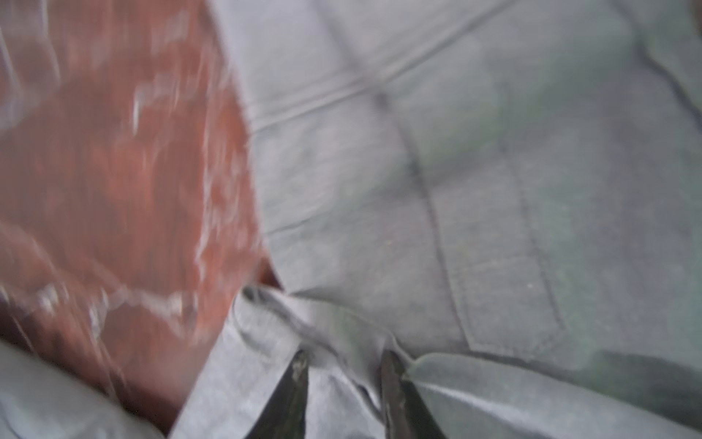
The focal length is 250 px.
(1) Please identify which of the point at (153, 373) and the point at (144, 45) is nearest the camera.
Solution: point at (144, 45)
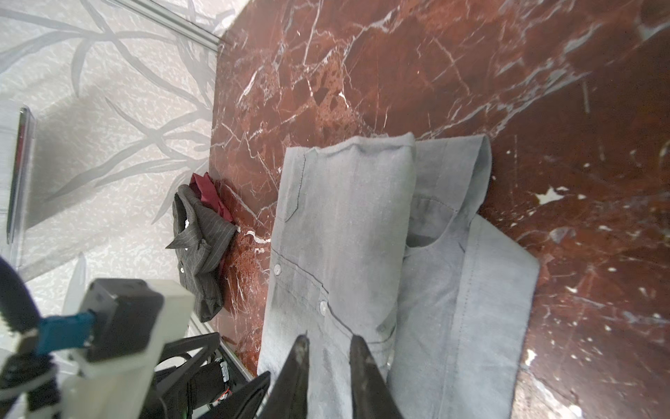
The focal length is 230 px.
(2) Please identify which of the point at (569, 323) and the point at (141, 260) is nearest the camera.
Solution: point at (569, 323)
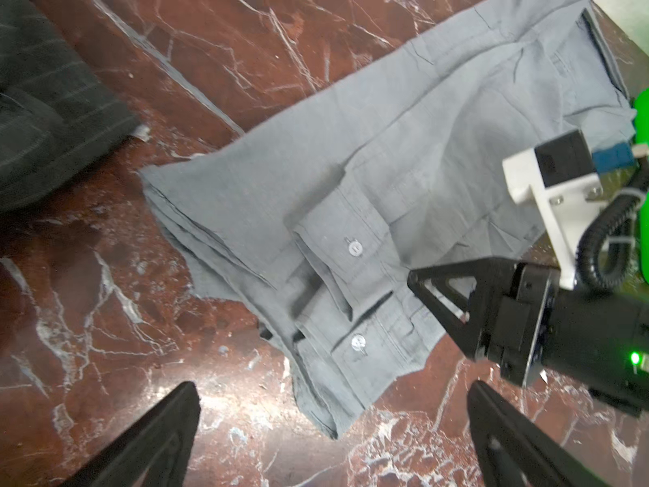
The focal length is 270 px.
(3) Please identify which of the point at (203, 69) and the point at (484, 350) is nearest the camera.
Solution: point at (484, 350)
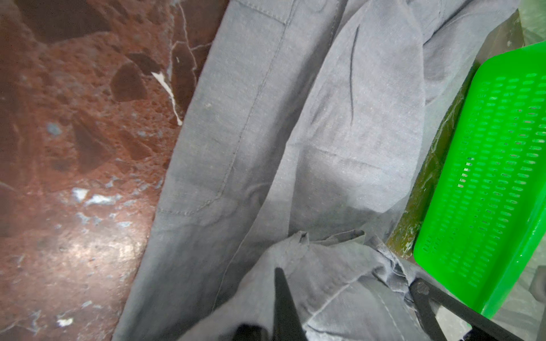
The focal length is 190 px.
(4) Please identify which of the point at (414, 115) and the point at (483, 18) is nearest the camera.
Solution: point at (414, 115)
